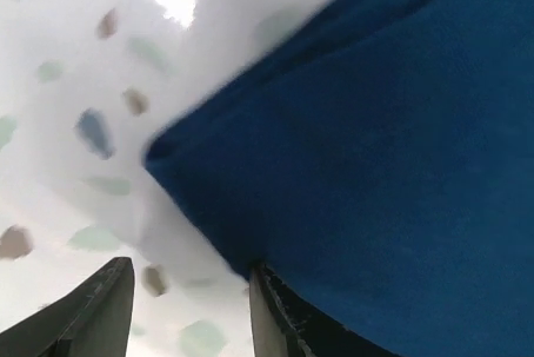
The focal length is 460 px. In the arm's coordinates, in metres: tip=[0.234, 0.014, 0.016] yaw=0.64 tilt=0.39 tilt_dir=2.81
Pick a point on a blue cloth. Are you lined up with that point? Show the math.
Blue cloth: pixel (393, 158)
Where the gripper would land: (195, 252)
Gap right in the image ≈ 0.057 m
Gap up in the image ≈ 0.038 m
Image right, in the arm's axes = (cos(yaw), sin(yaw)) = (cos(0.64), sin(0.64)) = (0.802, 0.597)
Image up, in the arm's axes = (-sin(yaw), cos(yaw)) = (-0.597, 0.802)
Move = gap right * image right + gap up * image up = 0.057 * (0.802, 0.597) + 0.038 * (-0.597, 0.802) = (0.023, 0.065) m
Target = tip + move = (0.234, 0.014) + (0.023, 0.065) = (0.257, 0.079) m
Length of the move = sqrt(0.023^2 + 0.065^2) = 0.069 m
Lined up (within 0.02 m)? 0.069 >= 0.02, so no
